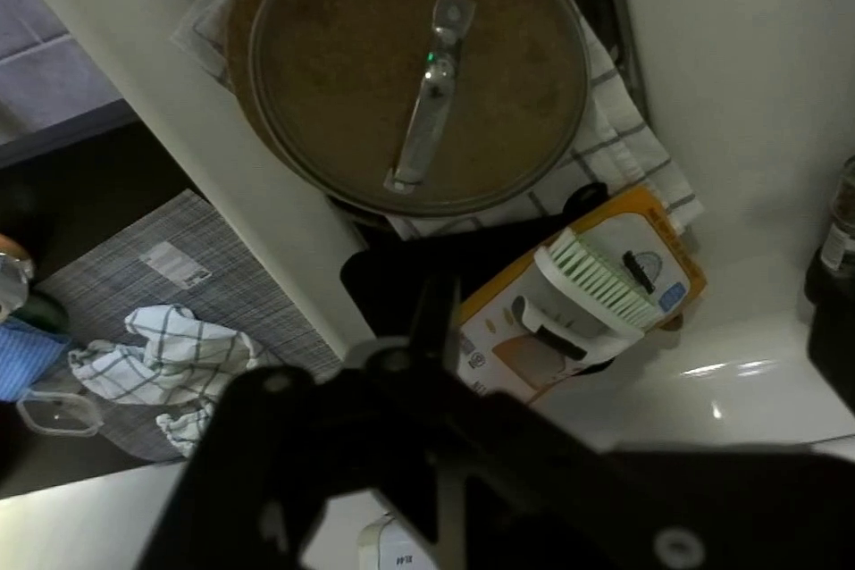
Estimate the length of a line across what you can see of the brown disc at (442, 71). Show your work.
Actual size ≈ 17.0 cm
Edge pixels: (230, 71), (586, 71)
Apparent size = 586 - 230 = 356 px
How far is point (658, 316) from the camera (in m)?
0.428
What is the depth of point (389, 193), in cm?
35.3
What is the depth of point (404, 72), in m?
0.310
